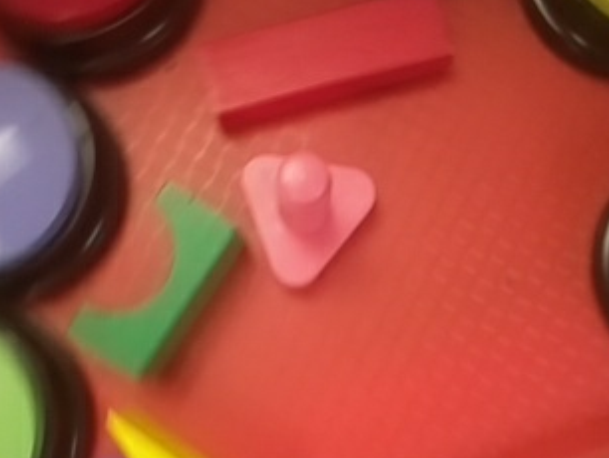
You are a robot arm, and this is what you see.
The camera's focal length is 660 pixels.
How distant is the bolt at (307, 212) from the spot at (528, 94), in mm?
110 mm
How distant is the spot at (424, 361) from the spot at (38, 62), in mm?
187 mm
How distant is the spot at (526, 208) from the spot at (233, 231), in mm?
112 mm
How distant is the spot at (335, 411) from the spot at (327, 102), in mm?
117 mm
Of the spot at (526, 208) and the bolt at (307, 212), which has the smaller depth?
the bolt at (307, 212)
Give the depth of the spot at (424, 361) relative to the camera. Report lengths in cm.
24.0 cm
